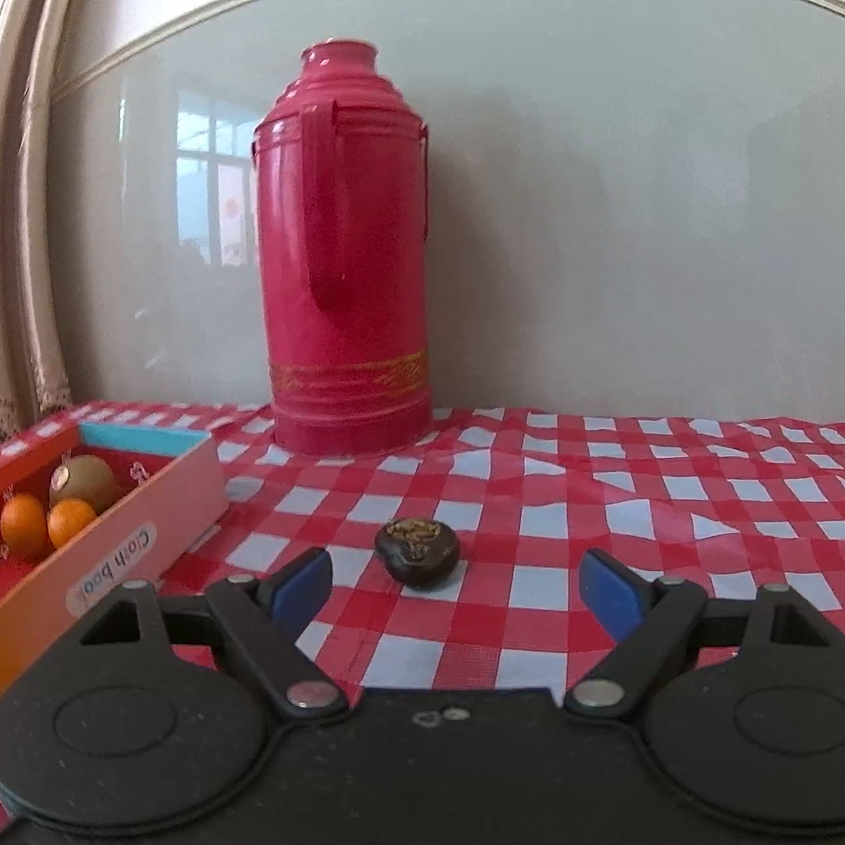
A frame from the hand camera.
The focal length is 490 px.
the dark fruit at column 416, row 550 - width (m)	0.044
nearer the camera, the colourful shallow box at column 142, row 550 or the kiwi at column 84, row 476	colourful shallow box
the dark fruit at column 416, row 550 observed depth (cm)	24.6
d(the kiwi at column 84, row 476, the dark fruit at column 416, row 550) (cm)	26.0
